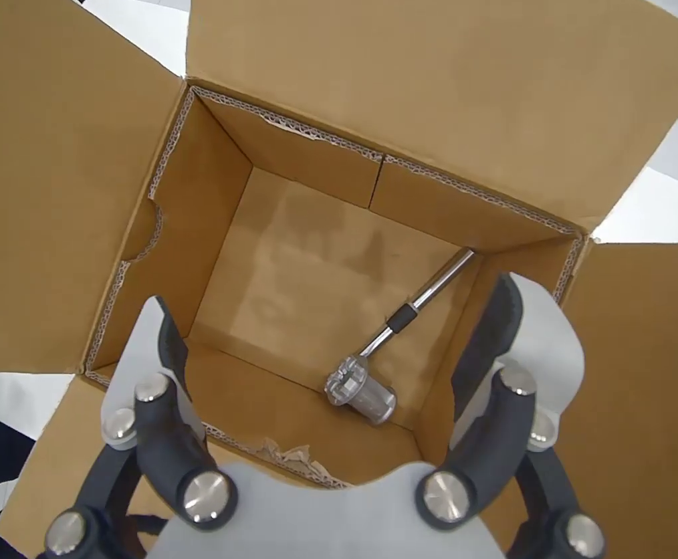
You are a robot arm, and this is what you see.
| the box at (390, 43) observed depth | 17.7 centimeters. |
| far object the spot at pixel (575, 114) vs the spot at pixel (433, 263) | The spot at pixel (433, 263). |
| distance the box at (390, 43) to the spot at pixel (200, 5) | 12.2 centimeters. |
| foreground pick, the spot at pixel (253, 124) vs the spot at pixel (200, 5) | The spot at pixel (200, 5). |
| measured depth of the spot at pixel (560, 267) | 22.7 centimeters. |
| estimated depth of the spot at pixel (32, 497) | 21.8 centimeters. |
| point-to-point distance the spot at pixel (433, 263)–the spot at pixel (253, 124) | 24.0 centimeters. |
